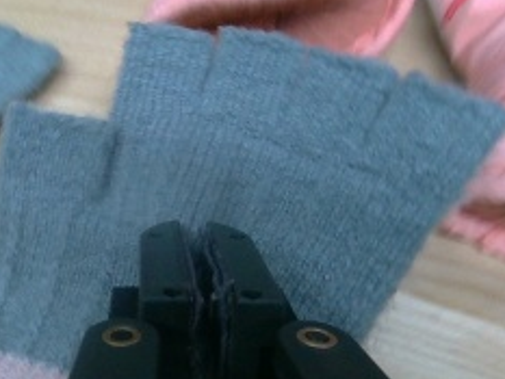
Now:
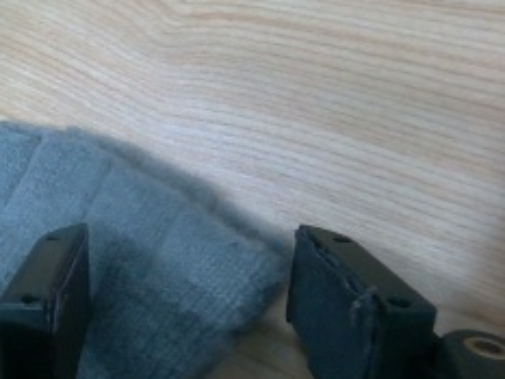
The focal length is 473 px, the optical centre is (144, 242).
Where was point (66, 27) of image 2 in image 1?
out of view
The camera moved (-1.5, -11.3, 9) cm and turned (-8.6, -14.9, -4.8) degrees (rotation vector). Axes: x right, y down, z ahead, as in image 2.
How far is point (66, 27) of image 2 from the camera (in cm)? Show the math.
In image 1: out of view, so can't triangulate
Depth ≈ 15.5 cm
